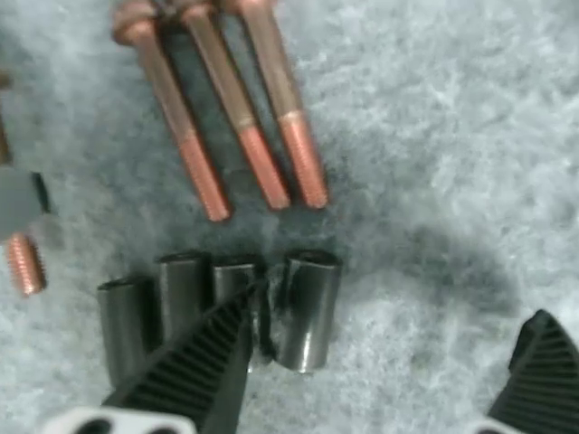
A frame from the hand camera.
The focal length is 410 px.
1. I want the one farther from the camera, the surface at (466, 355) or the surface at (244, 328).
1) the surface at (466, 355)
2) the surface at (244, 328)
1
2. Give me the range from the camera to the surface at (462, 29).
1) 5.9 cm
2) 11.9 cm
2
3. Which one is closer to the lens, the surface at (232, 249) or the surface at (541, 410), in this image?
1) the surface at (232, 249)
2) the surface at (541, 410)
2
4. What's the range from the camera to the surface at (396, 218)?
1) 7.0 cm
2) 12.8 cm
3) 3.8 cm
2
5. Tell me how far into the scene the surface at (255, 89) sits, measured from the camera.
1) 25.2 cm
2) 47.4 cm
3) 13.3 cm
3
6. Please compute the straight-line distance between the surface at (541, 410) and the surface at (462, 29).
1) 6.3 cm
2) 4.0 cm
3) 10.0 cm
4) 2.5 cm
3
